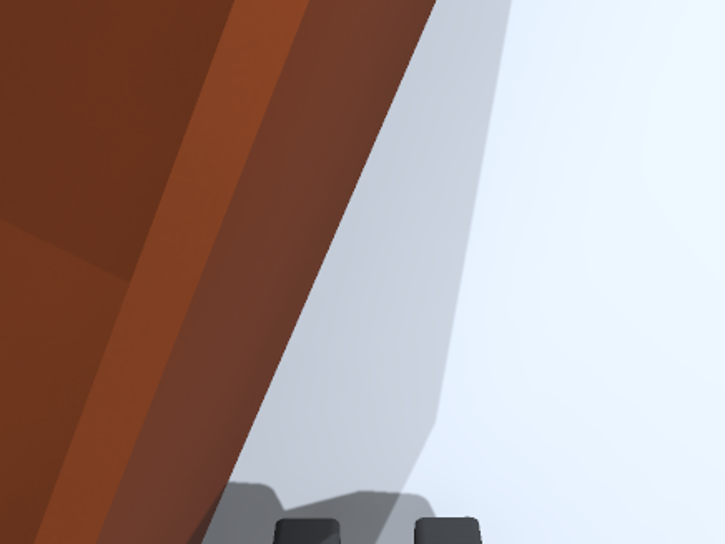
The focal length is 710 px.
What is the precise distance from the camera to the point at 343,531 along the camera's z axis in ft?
0.416

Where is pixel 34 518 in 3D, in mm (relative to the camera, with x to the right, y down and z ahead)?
(-63, 47, 135)

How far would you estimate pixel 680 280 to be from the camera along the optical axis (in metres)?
0.112

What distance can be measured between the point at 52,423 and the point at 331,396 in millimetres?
53

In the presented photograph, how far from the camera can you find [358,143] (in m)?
0.107

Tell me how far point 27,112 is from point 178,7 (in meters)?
0.033

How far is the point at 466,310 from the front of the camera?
119 millimetres

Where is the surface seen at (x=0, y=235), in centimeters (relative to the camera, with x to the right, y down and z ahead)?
(-6.5, -0.6, 13.0)

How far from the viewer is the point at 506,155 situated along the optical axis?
0.115 metres

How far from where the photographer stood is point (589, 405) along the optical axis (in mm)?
116

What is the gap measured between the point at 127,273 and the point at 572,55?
0.082 m

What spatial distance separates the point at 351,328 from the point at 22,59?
0.239 ft

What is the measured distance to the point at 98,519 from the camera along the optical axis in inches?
2.88

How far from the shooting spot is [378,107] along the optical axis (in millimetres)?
109

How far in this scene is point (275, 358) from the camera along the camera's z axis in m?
0.120

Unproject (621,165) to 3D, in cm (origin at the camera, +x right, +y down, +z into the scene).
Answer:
(4.0, -1.6, 11.2)
